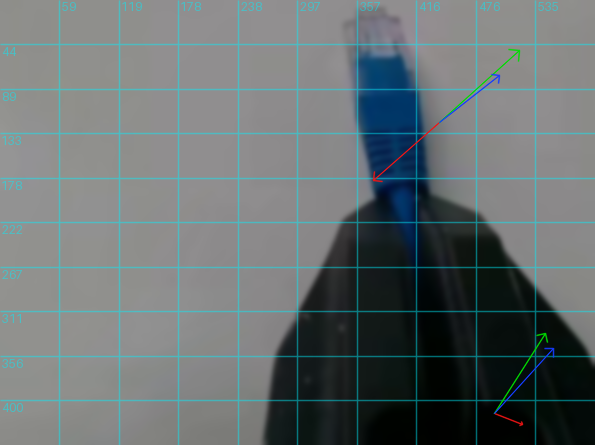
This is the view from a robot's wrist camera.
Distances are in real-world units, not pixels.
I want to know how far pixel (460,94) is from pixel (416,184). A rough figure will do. Around 0.04 m.
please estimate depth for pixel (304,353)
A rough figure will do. Around 0.07 m.
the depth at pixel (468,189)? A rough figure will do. Around 0.11 m.
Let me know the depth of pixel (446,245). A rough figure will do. Around 0.07 m.
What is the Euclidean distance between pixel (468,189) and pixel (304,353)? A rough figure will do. Around 0.06 m.
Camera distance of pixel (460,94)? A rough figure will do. Around 0.12 m.
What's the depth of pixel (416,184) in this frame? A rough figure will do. Around 0.10 m.
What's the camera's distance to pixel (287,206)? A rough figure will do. Around 0.11 m.
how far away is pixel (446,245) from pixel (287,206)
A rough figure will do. Around 0.04 m.
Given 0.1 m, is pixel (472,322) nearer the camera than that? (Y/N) Y.
